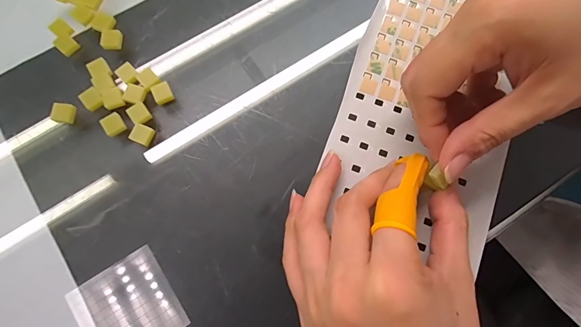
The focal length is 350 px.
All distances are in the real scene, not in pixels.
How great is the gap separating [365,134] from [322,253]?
7.9 centimetres

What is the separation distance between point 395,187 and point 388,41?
0.350 ft

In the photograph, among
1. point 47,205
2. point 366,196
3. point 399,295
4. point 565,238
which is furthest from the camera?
point 47,205

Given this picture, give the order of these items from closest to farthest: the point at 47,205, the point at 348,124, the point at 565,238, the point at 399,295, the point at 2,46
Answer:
the point at 399,295 → the point at 348,124 → the point at 565,238 → the point at 47,205 → the point at 2,46

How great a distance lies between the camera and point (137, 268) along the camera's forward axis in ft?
7.45

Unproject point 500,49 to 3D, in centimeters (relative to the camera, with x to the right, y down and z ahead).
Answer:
(8.5, -4.6, 14.0)

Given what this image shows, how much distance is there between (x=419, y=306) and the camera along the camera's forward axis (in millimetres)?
132

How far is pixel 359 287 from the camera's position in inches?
5.52

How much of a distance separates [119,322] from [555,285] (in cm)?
260.1

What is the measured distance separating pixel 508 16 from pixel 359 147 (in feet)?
0.31

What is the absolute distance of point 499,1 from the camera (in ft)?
0.45

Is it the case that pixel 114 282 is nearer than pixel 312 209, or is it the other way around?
pixel 312 209

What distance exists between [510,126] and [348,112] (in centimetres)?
8.5

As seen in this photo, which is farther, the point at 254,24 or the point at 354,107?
the point at 254,24

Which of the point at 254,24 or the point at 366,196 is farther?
the point at 254,24

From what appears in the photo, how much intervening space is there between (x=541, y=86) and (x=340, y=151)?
0.324 ft

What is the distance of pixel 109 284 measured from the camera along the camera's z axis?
2233mm

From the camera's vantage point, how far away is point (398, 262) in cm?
13.8

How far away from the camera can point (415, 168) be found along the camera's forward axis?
173 mm

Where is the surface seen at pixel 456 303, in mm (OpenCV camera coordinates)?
(73, 61, 152)

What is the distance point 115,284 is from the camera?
2.26m

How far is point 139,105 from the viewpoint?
0.667ft

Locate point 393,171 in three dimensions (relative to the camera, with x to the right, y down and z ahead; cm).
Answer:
(5.4, 0.4, 17.9)
